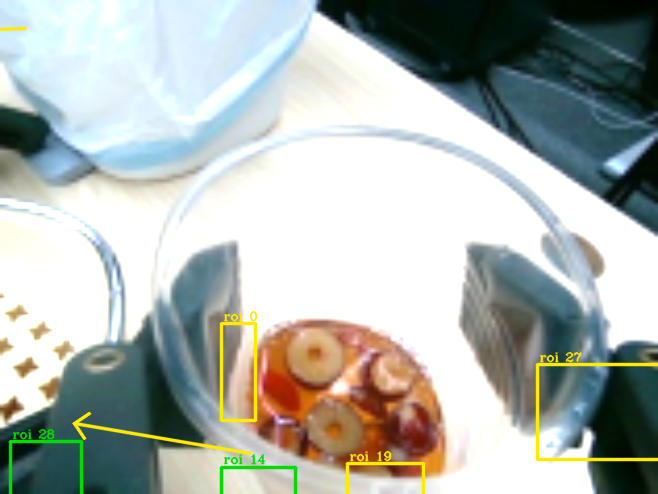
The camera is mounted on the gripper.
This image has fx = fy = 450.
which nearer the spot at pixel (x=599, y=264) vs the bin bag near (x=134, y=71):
The bin bag near (x=134, y=71)
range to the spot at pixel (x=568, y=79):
184 centimeters
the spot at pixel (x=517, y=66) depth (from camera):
183 centimeters
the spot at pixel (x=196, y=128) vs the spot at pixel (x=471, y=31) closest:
The spot at pixel (x=196, y=128)
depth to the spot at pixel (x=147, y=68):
23 centimeters
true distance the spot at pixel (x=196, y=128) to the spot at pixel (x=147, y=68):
5 centimeters
